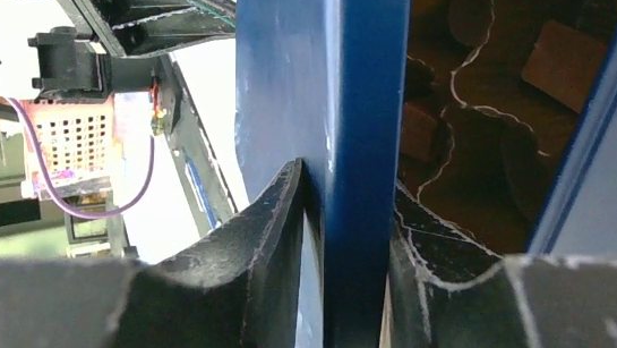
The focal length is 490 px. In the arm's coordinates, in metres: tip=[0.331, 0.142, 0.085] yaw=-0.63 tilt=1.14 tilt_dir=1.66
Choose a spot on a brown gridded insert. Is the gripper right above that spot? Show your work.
Brown gridded insert: pixel (498, 102)
Spot straight below the gripper: (451, 150)
Gap right in the picture ≈ 0.025 m
Gap up in the picture ≈ 0.020 m
Picture right, in the arm's axes = (cos(yaw), sin(yaw)) = (cos(-0.63), sin(-0.63)) = (0.808, -0.589)
Picture up, in the arm's axes = (-sin(yaw), cos(yaw)) = (0.589, 0.808)
Move = gap right * picture right + gap up * picture up = 0.025 * (0.808, -0.589) + 0.020 * (0.589, 0.808) = (0.032, 0.001) m
Target = tip + move = (0.331, 0.142) + (0.032, 0.001) = (0.363, 0.143) m
Distance to move = sqrt(0.032^2 + 0.001^2) = 0.032 m
Lined up (within 0.02 m)? 0.032 >= 0.02, so no
